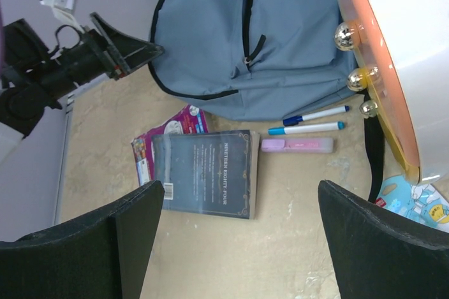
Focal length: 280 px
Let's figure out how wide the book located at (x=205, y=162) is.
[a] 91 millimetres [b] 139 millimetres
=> [b]
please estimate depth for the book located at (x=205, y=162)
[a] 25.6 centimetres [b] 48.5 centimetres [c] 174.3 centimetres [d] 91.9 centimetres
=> [b]
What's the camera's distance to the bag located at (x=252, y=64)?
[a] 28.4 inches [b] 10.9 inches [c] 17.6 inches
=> [c]
